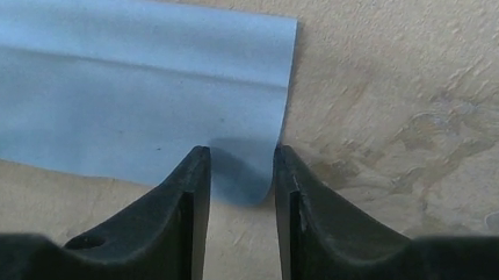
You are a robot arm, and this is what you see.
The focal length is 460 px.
Q1. How far ahead of your fingertips is the light blue cloth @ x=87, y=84, counting only the way the gripper faces? Tell me briefly.
A1. 2.2 cm along the approach axis.

Q2. how far sideways is the light blue cloth from the tool tip
Tell me briefly.
A2. 5.2 cm left, more or less.

